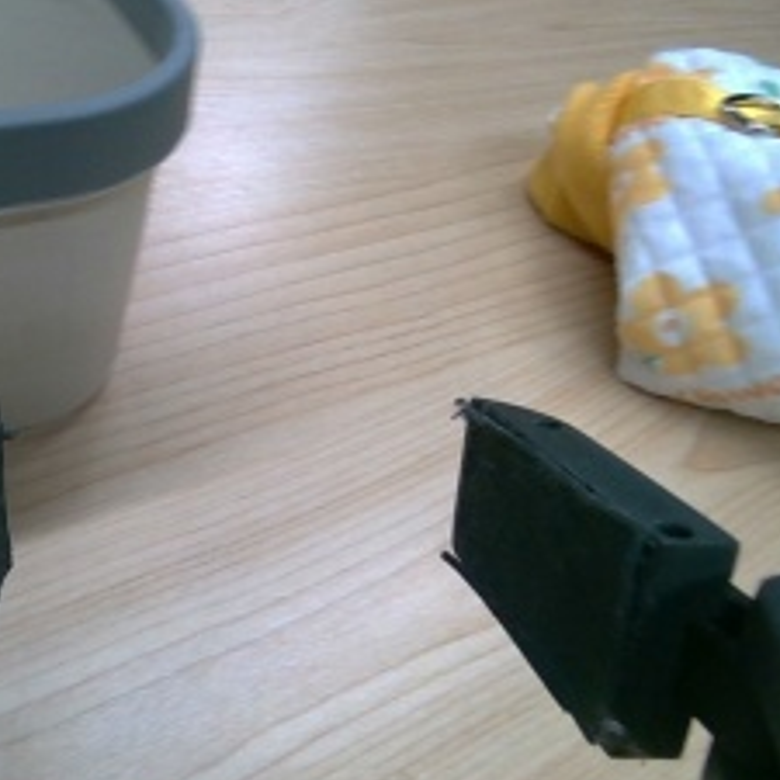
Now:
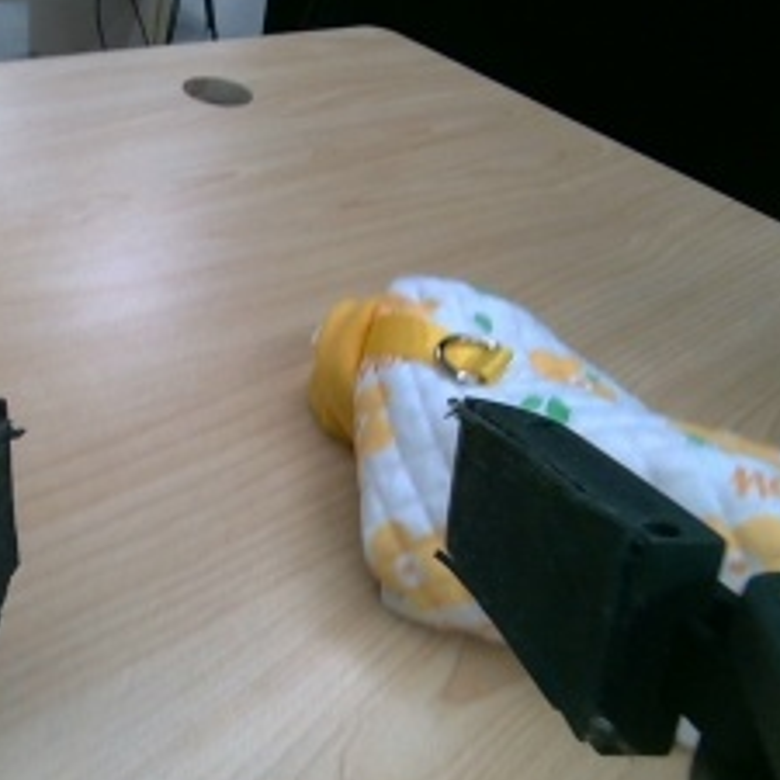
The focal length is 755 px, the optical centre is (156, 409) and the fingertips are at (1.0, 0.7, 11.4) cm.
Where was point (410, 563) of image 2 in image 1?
[674, 318]
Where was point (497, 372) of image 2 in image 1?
out of view
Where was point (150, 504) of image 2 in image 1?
[372, 263]
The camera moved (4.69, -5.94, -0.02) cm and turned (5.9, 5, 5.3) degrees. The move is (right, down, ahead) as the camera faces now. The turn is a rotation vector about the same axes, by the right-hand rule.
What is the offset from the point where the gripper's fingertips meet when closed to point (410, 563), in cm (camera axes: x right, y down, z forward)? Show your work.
In image 1: (674, 318)
Lens distortion: small
With the camera's turn undone = (674, 318) rotated by (-5.9, -5, -5.3) degrees = (572, 357)
Shift in y = 357 - 563 = -206 px
Pixels from centre = 357 - 409 = -52 px
Depth = (focal length × move down - pixels from centre × move ahead) / shift = (755 × (-5.94) - (-52) × (-0.02)) / (-206) = (-4484.7 - 1.04) / (-206) = -4485.74 / (-206) = 21.8 cm
Right of the camera = (x - centre x) × depth / focal length = (410 - 156) × 21.8 / 755 = 7.3 cm
Down from the camera = (y - centre y) × depth / focal length = (563 - 409) × 21.8 / 755 = 4.4 cm
Offset = (right, down, depth) - fingertips = (7.3, 4.4, 21.8) - (1.0, 0.7, 11.4) = (6.3, 3.7, 10.4) cm
Between the fingers? no
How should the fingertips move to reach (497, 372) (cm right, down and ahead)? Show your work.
In image 1: out of view, so can't triangulate
Depth ≈ 22.8 cm
Right of the camera = (x - centre x) × depth / focal length = (497 - 156) × 22.8 / 755 = 10.3 cm
Down from the camera = (y - centre y) × depth / focal length = (372 - 409) × 22.8 / 755 = -1.1 cm
Offset = (right, down, depth) - fingertips = (10.3, -1.1, 22.8) - (1.0, 0.7, 11.4) = (9.3, -1.8, 11.4) cm
Between the fingers? no
